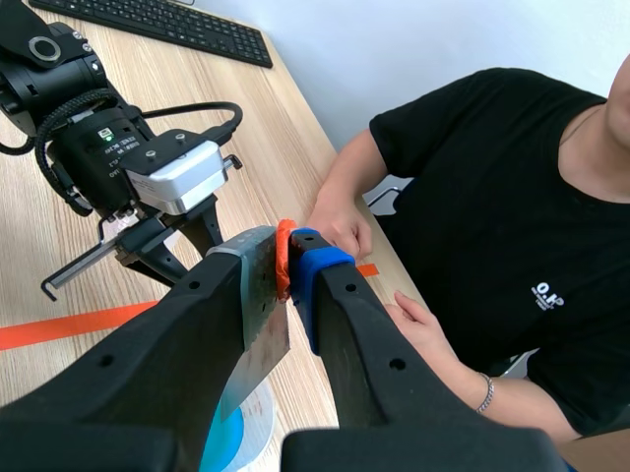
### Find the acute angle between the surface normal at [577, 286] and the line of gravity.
about 78°

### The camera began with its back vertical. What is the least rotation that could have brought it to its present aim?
about 42°

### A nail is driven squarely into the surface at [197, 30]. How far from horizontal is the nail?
about 87°

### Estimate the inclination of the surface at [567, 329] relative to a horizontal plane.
about 85°

